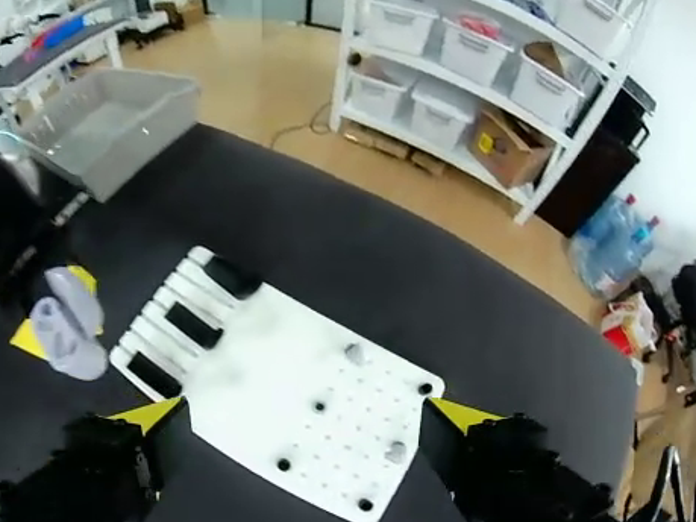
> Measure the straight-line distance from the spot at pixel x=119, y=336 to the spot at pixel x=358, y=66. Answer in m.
1.498m.
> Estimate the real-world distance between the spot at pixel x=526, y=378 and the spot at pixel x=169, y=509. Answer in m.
0.395m.
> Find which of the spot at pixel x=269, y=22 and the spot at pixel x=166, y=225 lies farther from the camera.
The spot at pixel x=269, y=22.
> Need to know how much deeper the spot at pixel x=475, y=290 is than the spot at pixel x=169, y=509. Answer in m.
0.175m.
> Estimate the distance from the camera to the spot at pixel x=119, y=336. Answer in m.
0.261m.
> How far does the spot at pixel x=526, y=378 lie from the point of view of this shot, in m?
0.312m.
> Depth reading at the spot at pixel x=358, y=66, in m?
1.329m.
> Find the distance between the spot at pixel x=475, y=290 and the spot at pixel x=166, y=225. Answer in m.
0.378m.
